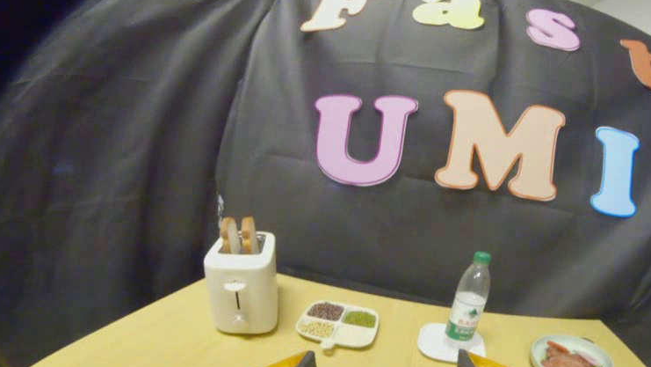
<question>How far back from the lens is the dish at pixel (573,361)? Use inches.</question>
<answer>11.0in</answer>
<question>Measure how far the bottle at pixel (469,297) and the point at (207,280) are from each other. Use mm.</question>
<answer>482mm</answer>
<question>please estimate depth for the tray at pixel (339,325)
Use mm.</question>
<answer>514mm</answer>
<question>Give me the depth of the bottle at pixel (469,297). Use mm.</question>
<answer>424mm</answer>
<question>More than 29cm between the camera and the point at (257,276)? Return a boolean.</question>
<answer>true</answer>
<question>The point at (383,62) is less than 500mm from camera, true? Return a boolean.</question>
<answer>false</answer>
